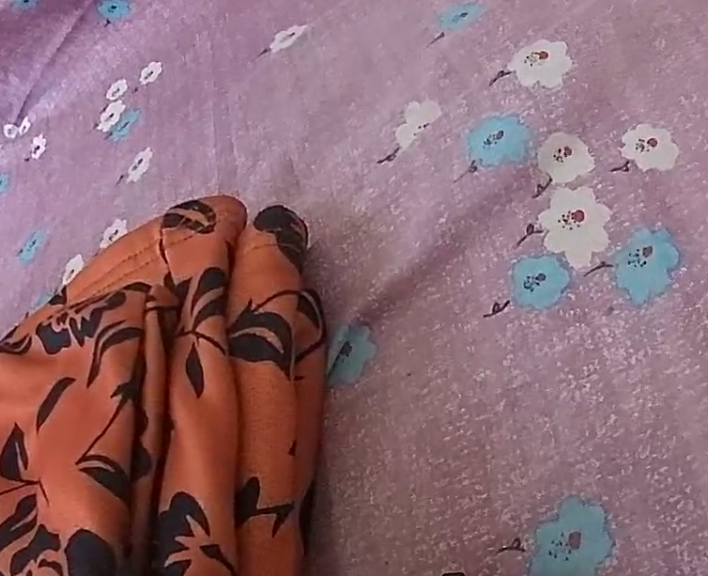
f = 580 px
how far the spot at (392, 36) from the spot at (190, 526)
Answer in cm. Leave out the unit. 21.9
Tell me how far into the scene the spot at (161, 519) sits, measured from the camera. Answer in cm. Leave out the unit. 12.0
Of the spot at (392, 36) and the spot at (469, 91), is the latter farther from the camera? no
From this vantage point, how far off is the spot at (686, 563)? Answer in cm. Leave out the unit. 10.2
So is the spot at (390, 518) further from the camera than 11 cm, would you say? yes
From the camera, how far is the spot at (190, 526)? Answer in cm. Leave out the unit. 11.4
